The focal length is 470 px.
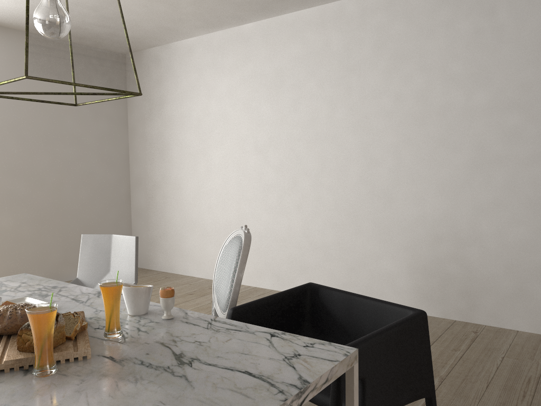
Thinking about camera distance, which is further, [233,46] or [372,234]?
[233,46]

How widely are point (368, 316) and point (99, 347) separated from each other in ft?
3.05

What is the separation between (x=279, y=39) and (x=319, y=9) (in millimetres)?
426

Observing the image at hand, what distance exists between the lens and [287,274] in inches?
161

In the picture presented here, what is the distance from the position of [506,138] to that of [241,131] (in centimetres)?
221

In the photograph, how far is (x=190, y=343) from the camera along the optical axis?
132 centimetres

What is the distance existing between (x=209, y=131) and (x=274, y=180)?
90 cm

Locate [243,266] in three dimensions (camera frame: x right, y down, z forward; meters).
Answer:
(-0.11, 0.25, 1.84)

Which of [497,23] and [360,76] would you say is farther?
[360,76]

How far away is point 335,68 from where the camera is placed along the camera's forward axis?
3.70 meters

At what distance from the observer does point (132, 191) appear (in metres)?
5.26

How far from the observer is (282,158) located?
4.04 metres

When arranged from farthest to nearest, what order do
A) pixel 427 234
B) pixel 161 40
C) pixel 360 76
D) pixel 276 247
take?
pixel 161 40, pixel 276 247, pixel 360 76, pixel 427 234

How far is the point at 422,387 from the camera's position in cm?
156

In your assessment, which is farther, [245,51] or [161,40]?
[161,40]

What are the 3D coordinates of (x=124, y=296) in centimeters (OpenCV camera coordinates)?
(-49, 31, 157)

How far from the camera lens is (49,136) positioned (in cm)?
451

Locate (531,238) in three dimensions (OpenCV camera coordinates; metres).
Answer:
(1.66, 0.23, 2.97)

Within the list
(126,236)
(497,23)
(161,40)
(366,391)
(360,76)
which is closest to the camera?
(366,391)

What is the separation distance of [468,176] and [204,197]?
2.47 metres

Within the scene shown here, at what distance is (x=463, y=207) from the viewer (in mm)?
3201

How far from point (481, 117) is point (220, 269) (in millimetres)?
2094

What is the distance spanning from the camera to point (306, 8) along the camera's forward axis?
3.80 meters
